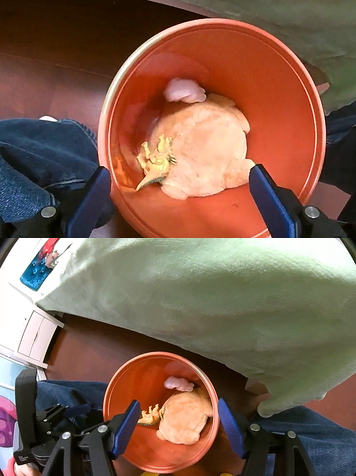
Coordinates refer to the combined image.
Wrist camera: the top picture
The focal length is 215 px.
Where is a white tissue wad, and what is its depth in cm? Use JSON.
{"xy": [183, 91], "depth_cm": 32.0}
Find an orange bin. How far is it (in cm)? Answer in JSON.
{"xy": [301, 103], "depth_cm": 23.3}
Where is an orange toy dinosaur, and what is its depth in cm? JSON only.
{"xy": [156, 159], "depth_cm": 28.4}
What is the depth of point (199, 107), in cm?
34.9
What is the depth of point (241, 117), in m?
0.347
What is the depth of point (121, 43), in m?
0.447
